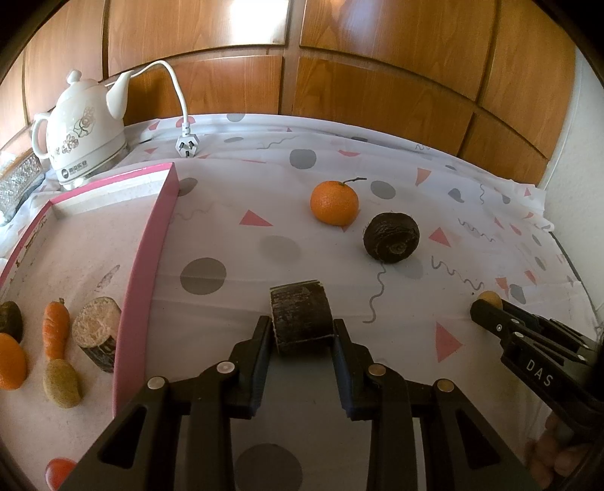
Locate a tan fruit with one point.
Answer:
[60,383]

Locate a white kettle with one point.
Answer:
(83, 132)

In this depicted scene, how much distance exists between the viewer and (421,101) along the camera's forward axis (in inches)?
12.29

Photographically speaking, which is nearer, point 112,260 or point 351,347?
point 351,347

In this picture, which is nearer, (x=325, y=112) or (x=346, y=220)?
(x=346, y=220)

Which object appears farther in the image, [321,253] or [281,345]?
[321,253]

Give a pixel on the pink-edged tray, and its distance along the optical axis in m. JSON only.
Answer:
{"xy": [145, 264], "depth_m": 0.113}

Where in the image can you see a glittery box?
(17, 181)

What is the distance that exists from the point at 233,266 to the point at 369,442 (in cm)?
13.0

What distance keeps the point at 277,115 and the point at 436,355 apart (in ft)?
1.360

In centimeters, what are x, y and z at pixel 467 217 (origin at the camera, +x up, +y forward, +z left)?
(6.1, 25.0, -22.6)

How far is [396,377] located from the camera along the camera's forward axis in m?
0.067

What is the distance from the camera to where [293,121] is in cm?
33.4

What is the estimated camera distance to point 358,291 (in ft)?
0.482

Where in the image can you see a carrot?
[57, 327]

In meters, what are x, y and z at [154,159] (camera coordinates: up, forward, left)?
(0.146, 0.257, 0.205)

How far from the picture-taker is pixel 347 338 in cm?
9.5

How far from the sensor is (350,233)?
7.41 inches

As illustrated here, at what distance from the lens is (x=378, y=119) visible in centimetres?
35.0

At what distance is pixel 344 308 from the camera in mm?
137

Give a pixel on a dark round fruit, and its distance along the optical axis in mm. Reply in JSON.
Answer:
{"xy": [392, 237], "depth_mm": 153}

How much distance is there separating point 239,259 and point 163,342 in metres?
0.073

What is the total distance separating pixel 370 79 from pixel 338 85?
0.192ft
